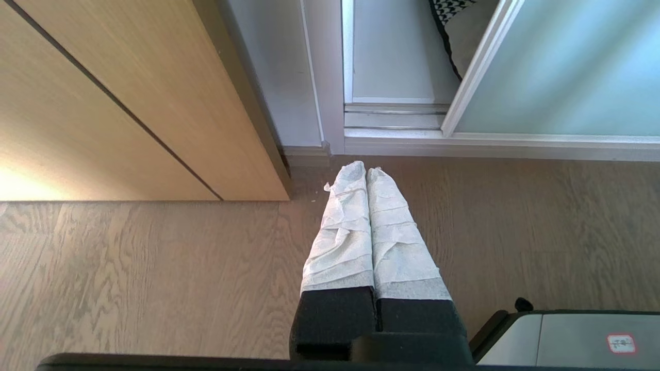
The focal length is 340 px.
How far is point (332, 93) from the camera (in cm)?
60.0
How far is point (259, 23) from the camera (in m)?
0.445
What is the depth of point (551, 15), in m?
0.459
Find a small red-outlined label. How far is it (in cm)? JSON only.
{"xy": [621, 342], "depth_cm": 42.9}
